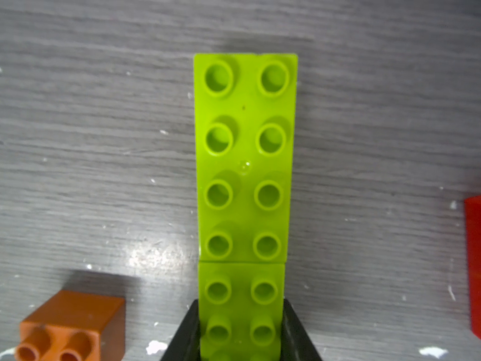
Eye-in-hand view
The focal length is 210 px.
### If the image were flipped top-to-bottom, would the red lego brick near (x=73, y=331) lie to the right or left of the lime green lego brick near (x=240, y=288)?
left

### With a horizontal ruler's zero at the left edge of the photo, which has the larger reading, the red lego brick near (x=73, y=331) or the lime green lego brick near (x=240, y=288)?
the lime green lego brick

